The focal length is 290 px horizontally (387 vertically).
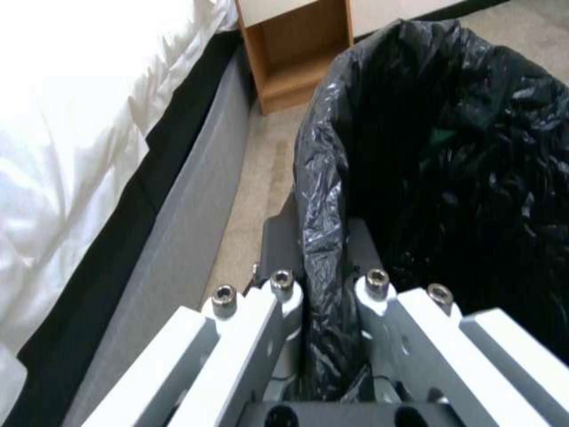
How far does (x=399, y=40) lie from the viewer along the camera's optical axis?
0.149m

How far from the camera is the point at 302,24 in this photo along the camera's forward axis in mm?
1316

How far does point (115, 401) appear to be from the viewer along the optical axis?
0.063 metres

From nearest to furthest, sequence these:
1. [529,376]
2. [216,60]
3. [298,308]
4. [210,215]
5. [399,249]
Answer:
[529,376] → [298,308] → [399,249] → [210,215] → [216,60]

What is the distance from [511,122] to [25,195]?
0.454 metres

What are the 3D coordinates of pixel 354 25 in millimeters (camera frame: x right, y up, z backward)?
(323, 654, -1344)

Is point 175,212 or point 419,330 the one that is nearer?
point 419,330

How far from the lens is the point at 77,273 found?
1.396 feet

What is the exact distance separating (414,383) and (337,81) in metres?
0.096

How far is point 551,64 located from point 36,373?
4.405ft

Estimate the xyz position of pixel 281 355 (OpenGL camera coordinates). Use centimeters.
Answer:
(-0.1, -3.5, -9.4)

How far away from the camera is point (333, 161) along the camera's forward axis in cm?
11.3

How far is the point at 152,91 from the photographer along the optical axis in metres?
0.566

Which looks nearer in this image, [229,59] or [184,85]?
[184,85]

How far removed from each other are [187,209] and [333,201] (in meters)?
0.632

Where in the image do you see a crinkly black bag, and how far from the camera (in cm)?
(451,153), 18.4 cm

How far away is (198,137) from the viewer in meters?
0.829

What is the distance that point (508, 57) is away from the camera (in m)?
0.163
